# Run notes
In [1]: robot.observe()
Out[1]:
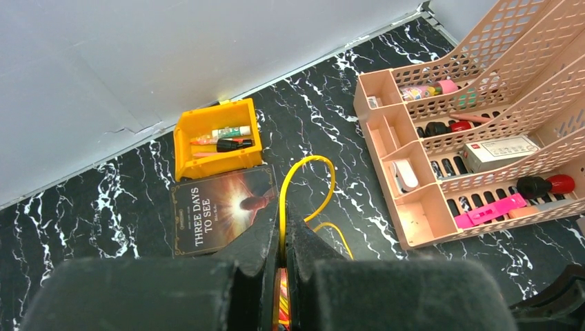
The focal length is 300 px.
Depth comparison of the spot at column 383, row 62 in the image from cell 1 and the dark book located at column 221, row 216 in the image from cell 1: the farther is the spot at column 383, row 62 in the image from cell 1.
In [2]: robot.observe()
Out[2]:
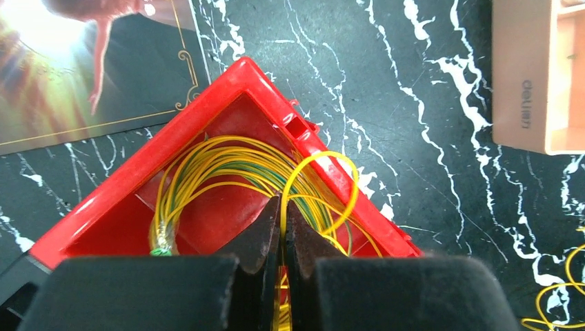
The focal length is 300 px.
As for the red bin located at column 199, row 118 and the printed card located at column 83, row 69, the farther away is the printed card.
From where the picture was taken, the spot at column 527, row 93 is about nineteen centimetres away.
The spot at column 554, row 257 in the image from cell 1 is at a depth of fifty centimetres.
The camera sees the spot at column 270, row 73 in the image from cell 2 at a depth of nineteen centimetres.
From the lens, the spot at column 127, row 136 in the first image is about sixty-five centimetres away.
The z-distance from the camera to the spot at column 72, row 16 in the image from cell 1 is forty-three centimetres.
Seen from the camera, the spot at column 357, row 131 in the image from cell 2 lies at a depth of twenty-one centimetres.
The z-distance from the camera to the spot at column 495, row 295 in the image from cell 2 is three centimetres.
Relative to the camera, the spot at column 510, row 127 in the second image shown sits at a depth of twenty centimetres.
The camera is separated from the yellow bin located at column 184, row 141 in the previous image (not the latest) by sixty-one centimetres.
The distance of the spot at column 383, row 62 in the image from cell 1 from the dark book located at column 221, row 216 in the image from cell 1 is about fifty centimetres.
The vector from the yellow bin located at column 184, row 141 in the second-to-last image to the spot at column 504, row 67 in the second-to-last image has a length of sixty centimetres.
